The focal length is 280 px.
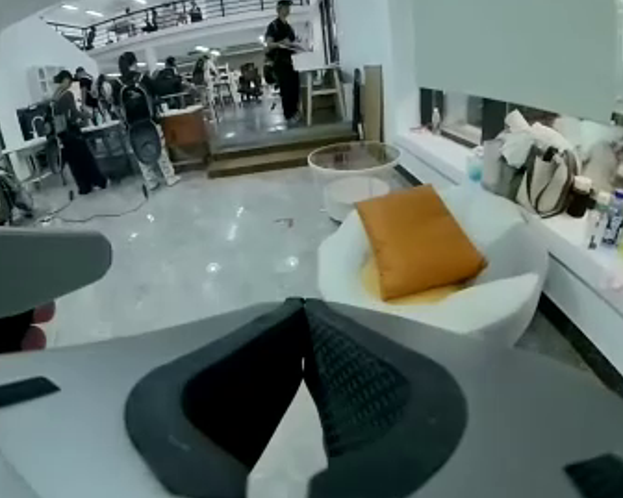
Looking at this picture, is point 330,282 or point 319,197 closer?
point 330,282

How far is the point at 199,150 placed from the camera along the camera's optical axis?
10.277ft

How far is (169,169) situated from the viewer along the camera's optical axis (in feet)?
9.00

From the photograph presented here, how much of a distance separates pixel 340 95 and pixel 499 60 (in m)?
2.45

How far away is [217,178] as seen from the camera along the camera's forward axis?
289.0cm

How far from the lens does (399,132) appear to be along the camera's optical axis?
2304 millimetres

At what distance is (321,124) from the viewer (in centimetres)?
341.7

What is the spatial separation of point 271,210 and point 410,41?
1.87 m

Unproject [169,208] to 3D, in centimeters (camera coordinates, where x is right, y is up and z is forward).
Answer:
(-129.4, 32.0, 238.7)

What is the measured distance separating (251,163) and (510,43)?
2627 mm

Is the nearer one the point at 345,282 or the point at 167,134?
the point at 345,282

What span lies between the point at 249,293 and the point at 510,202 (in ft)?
4.28

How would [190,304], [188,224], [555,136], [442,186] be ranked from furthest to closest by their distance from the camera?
1. [188,224]
2. [442,186]
3. [190,304]
4. [555,136]

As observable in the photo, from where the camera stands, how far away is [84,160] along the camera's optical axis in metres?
2.74

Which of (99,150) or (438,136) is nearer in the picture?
(438,136)

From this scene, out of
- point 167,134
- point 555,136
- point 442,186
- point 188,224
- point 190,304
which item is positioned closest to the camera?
point 555,136

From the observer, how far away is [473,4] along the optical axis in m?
1.06

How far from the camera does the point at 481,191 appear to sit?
120.5 cm

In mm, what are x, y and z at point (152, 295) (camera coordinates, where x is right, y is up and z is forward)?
(-874, -297, 1497)

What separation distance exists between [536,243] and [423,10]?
6.210 feet

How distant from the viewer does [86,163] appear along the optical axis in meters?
2.78

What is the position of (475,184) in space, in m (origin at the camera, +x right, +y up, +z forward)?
(0.864, 0.297, 1.334)

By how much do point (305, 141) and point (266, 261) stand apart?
2.00m
